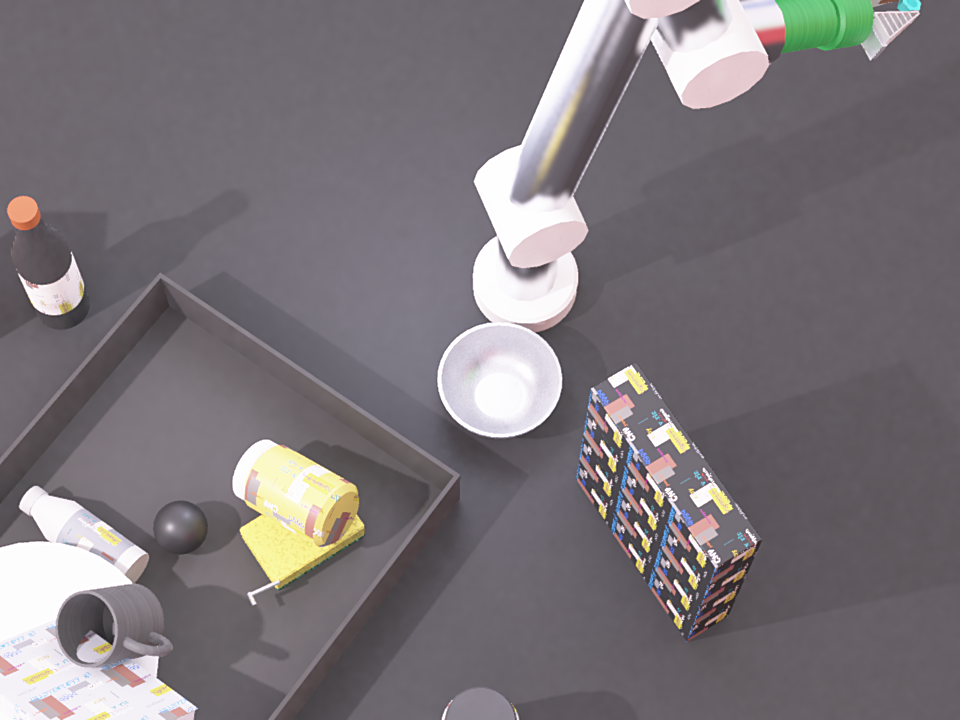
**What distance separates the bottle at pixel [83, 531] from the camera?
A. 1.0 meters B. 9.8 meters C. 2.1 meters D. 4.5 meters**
C.

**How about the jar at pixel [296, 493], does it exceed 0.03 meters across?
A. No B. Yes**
B.

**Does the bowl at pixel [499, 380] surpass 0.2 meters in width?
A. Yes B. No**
B.

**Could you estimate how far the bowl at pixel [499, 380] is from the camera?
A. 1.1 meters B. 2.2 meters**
B.

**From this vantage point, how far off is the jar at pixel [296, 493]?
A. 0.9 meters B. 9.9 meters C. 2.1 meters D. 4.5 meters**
C.

